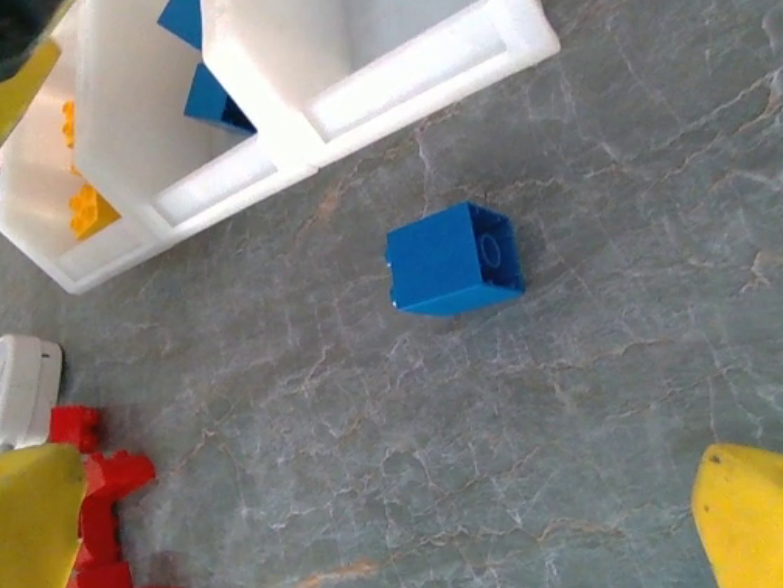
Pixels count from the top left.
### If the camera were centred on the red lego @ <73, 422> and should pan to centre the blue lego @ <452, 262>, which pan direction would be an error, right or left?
left

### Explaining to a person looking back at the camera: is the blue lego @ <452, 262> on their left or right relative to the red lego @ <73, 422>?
left

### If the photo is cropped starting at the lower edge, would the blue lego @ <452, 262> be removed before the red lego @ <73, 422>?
no

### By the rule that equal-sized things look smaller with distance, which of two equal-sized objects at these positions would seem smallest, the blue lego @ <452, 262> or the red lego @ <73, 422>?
the red lego

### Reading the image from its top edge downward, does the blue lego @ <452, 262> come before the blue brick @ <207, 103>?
no

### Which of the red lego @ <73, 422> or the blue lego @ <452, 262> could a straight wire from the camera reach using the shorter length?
the blue lego

